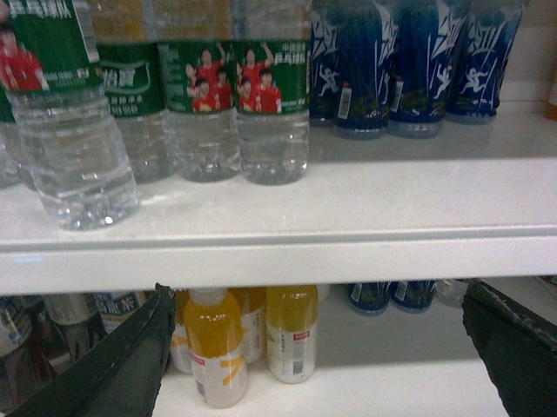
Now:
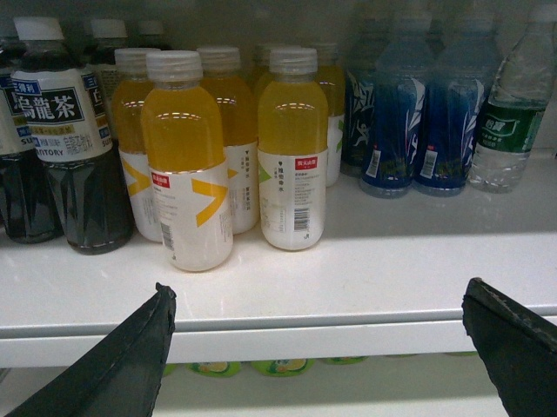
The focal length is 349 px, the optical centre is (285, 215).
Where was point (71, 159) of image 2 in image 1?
hidden
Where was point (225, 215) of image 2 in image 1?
[242, 370]
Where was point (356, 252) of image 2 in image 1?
[340, 386]
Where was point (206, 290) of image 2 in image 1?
out of view
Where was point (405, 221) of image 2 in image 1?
[380, 348]
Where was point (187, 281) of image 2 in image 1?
out of view
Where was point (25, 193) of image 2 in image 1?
[92, 346]
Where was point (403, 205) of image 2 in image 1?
[380, 326]
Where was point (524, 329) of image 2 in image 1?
on the gripper
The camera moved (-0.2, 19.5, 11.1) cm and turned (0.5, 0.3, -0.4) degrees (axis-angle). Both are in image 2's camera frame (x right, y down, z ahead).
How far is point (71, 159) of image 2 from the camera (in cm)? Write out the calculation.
In image 1: hidden, so can't triangulate
Depth by eye ≈ 29.9 cm
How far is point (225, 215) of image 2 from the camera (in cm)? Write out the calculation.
In image 1: (242, 370)
Lens distortion: small
With the camera's turn undone = (242, 370) rotated by (-0.5, -0.3, 0.4) degrees = (239, 373)
Shift in y = 373 − 215 = 158 px
Pixels from centre = 373 − 215 = 158 px
Depth = (focal length × move down − pixels from centre × move ahead) ÷ shift = (349 × 19.5 − 158 × 11.1) ÷ 158 = (6805.5 − 1753.8) ÷ 158 = 5051.7 ÷ 158 = 32.0 cm
